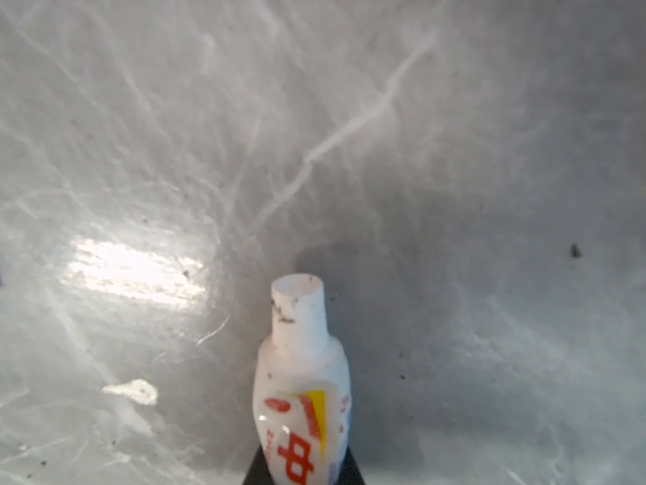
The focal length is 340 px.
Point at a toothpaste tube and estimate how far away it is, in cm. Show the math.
Location: (300, 388)
Edge pixels: (256, 423), (349, 423)
Size in the image = 349 - 256 = 93 px
Real size ≈ 2.1 cm
Depth = focal length · real size / size in the image = 340 · 2.1 / 93 = 7.7 cm
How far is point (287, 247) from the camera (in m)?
0.076
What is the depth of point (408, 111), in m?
0.066
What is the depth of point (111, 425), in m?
0.093
